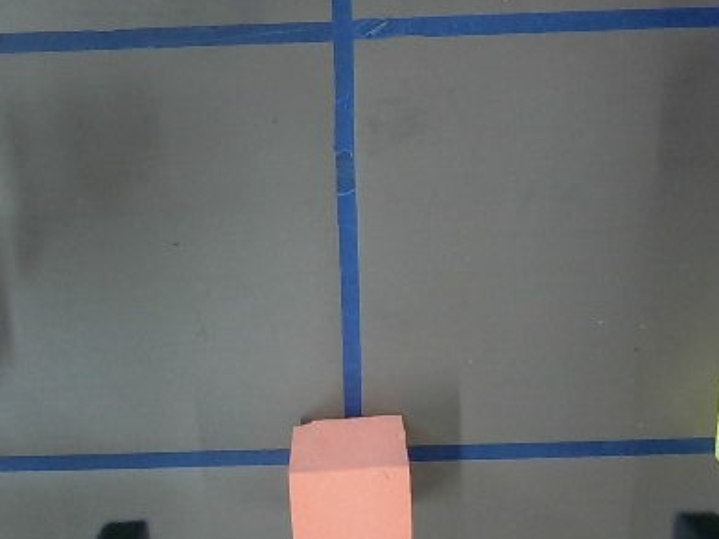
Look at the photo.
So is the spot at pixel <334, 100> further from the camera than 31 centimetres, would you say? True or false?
True.
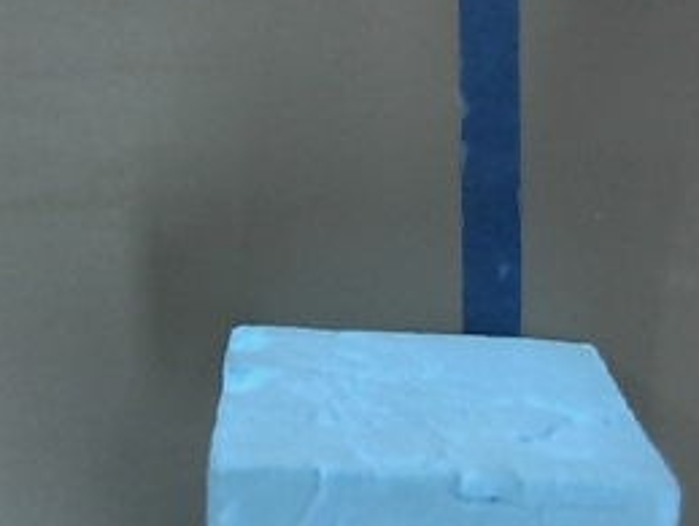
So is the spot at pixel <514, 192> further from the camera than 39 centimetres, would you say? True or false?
False.
